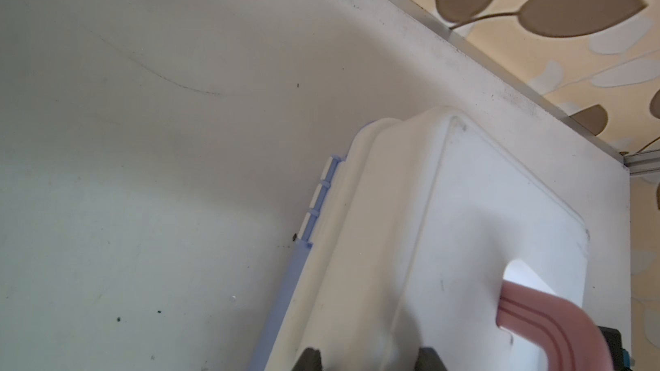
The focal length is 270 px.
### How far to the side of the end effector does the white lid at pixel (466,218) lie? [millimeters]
38 mm to the right, roughly.

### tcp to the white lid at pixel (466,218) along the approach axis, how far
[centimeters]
2.9 cm in the pointing direction.

